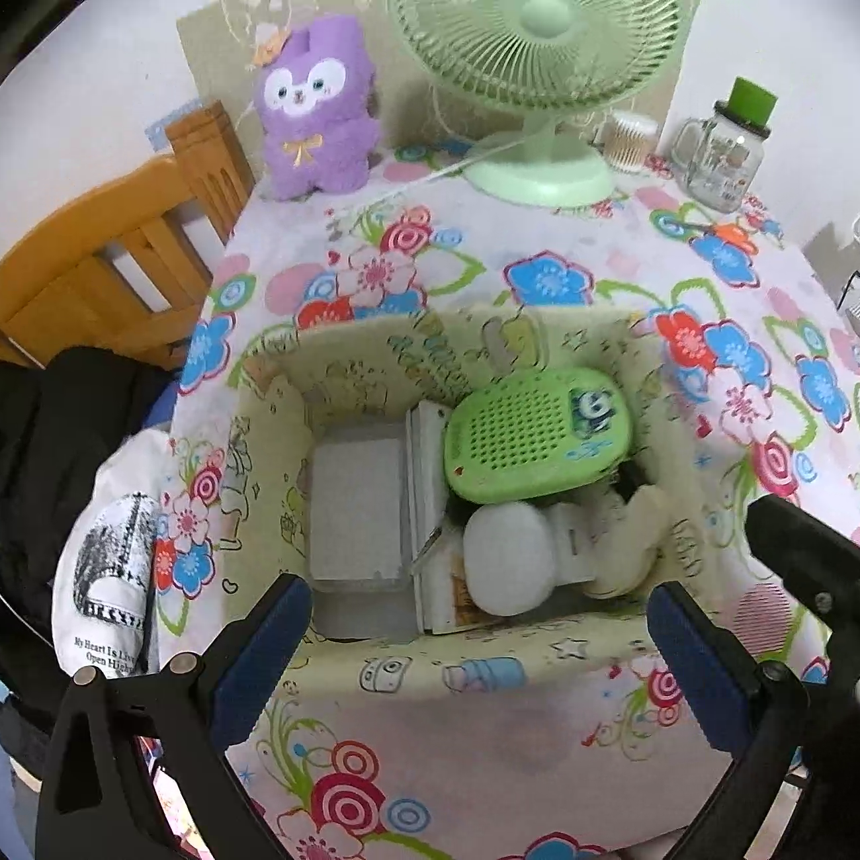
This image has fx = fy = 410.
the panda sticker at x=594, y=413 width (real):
2.0cm.
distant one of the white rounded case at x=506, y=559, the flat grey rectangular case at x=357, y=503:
The flat grey rectangular case.
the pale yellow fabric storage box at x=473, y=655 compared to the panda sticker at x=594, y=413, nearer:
The pale yellow fabric storage box.
